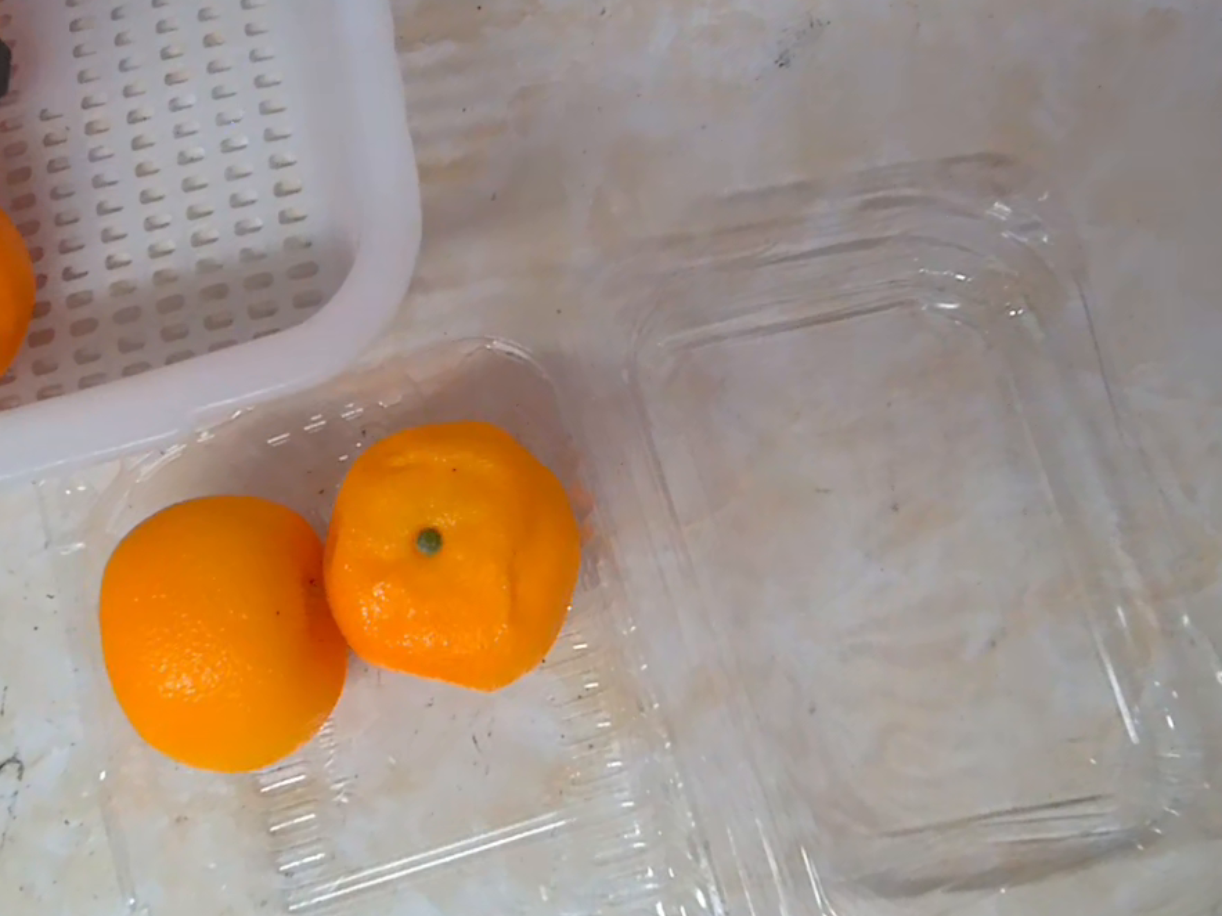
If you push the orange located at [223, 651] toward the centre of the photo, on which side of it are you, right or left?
left
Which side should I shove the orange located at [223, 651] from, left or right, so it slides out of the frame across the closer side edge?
right
